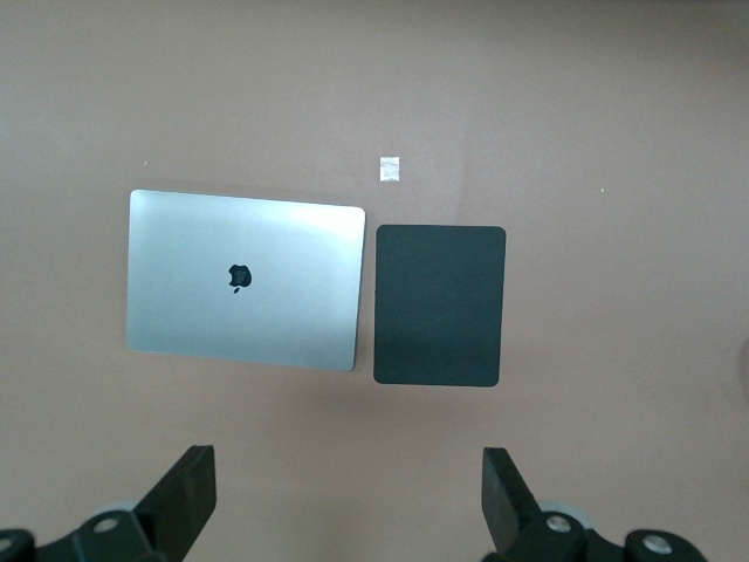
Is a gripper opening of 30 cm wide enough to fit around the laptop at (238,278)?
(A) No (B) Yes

B

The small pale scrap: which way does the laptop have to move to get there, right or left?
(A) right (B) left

A

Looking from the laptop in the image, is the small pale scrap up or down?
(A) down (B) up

B

